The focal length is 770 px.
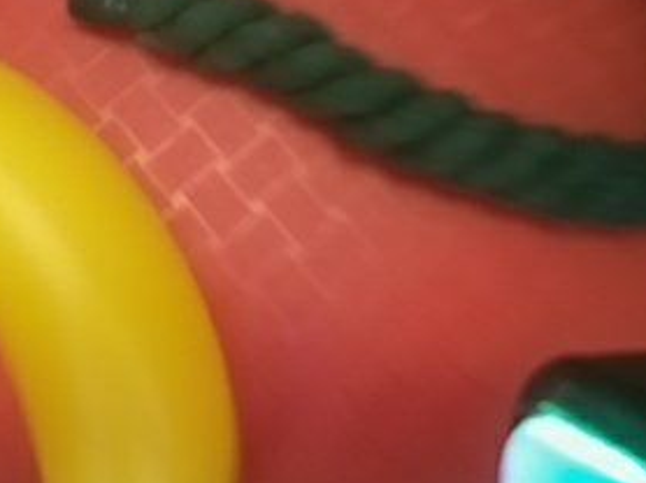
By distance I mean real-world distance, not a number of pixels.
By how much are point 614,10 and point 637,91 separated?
0.014m

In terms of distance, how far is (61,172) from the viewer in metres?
0.087

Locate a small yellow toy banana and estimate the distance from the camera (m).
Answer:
(29, 272), 0.085 m

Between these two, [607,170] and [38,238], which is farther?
[607,170]

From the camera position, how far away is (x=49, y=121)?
90 millimetres

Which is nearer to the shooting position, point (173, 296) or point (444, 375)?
point (173, 296)

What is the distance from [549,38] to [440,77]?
1.9cm

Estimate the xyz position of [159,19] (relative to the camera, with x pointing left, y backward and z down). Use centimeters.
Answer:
(2.2, -10.3, -3.1)

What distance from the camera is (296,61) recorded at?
4.07 inches

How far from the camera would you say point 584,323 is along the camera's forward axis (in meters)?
0.119

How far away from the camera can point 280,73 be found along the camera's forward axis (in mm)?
104

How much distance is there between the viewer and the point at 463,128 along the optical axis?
10.6 cm

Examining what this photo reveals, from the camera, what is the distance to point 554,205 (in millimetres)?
109

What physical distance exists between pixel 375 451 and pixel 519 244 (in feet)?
0.122

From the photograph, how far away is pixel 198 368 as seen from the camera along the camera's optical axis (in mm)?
91

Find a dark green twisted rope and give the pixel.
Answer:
[449,140]

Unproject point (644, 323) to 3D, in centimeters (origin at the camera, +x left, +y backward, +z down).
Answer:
(-4.9, -12.1, 1.3)

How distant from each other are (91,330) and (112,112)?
0.038 m
